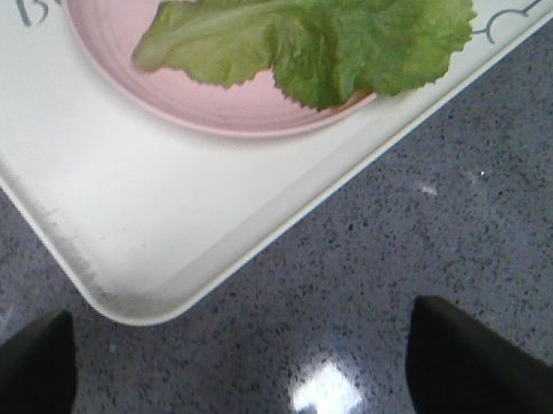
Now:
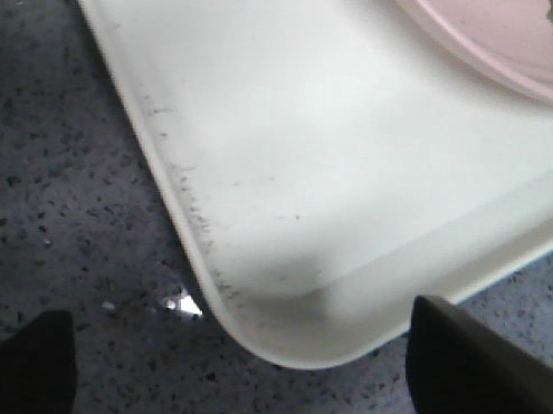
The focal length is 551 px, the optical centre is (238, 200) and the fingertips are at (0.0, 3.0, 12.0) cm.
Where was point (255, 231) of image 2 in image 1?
[121, 260]
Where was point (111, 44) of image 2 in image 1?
[12, 187]
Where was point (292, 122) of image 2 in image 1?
[130, 195]
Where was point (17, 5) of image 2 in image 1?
out of view
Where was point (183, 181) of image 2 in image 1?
[70, 245]
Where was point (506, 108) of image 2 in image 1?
[265, 147]
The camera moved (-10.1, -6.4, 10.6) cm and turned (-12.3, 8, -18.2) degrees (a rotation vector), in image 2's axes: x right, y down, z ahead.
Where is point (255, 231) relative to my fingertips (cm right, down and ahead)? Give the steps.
Same point in image 1: (121, 260)
Lens distortion: small
Corrected for the turn = (121, 260) rotated by (12.3, -8, 18.2) degrees = (43, 89)
Shift in x = 43 − 255 = -212 px
Pixels from centre = 43 − 238 = -195 px
Depth = (focal length × move right − pixels from centre × move ahead) / shift = (551 × (-10.1) − (-195) × 10.6) / (-212) = (-5565.1 − (-2067)) / (-212) = -3498.1 / (-212) = 16.5 cm
Right of the camera = (x − centre x) × depth / focal length = (255 − 238) × 16.5 / 551 = 0.5 cm
Down from the camera = (y − centre y) × depth / focal length = (231 − 200) × 16.5 / 551 = 0.9 cm
Offset = (right, down, depth) − fingertips = (0.5, 0.9, 16.5) − (0.0, 3.0, 12.0) = (0.5, -2.1, 4.5) cm
Between the fingers? no
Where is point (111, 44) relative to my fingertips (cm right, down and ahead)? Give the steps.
Same point in image 1: (12, 187)
Lens distortion: small
Corrected for the turn = (12, 187) rotated by (12.3, -8, 18.2) degrees = (-58, -30)
Shift in x = -58 − 111 = -169 px
Pixels from centre = -58 − 238 = -296 px
Depth = (focal length × move right − pixels from centre × move ahead) / shift = (551 × (-10.1) − (-296) × 10.6) / (-169) = (-5565.1 − (-3137.6)) / (-169) = -2427.5 / (-169) = 14.4 cm
Right of the camera = (x − centre x) × depth / focal length = (111 − 238) × 14.4 / 551 = -3.3 cm
Down from the camera = (y − centre y) × depth / focal length = (44 − 200) × 14.4 / 551 = -4.1 cm
Offset = (right, down, depth) − fingertips = (-3.3, -4.1, 14.4) − (0.0, 3.0, 12.0) = (-3.3, -7.1, 2.4) cm
Between the fingers? no
